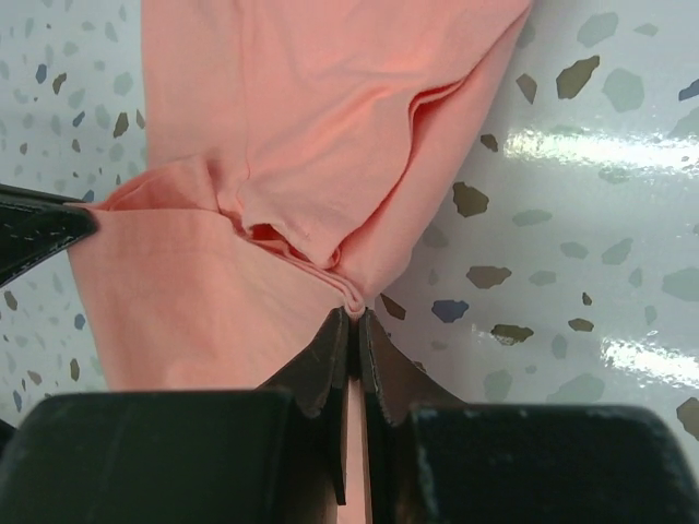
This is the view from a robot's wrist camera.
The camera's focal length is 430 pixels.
is the surface at (x=347, y=34) closer than 29 centimetres to the camera Yes.
what depth is the surface at (x=111, y=81) at
Roughly is fine. The range from the camera to the surface at (x=111, y=81) is 30 centimetres.
The surface at (x=306, y=469) is how far from the camera? Roughly is fine. The depth at the surface at (x=306, y=469) is 5 centimetres.
Give me the range from the camera to the surface at (x=514, y=325). Roughly is fine. Measured from the camera, the surface at (x=514, y=325) is 21 centimetres away.
How far off is the surface at (x=455, y=213) from the surface at (x=196, y=72)? Roughly is fine. The real-world distance between the surface at (x=196, y=72) and the surface at (x=455, y=213) is approximately 18 centimetres.
For the log: distance between the surface at (x=111, y=81) and the surface at (x=514, y=325)? Roughly is fine. Taking depth into account, the surface at (x=111, y=81) and the surface at (x=514, y=325) are 31 centimetres apart.
Which would the camera see as farther away: the surface at (x=196, y=72) or the surface at (x=605, y=394)? In this photo, of the surface at (x=196, y=72) and the surface at (x=605, y=394), the more distant one is the surface at (x=196, y=72).
At what distance from the camera does the surface at (x=455, y=213) appear? Roughly is fine. The distance from the camera to the surface at (x=455, y=213) comes out to 21 centimetres.
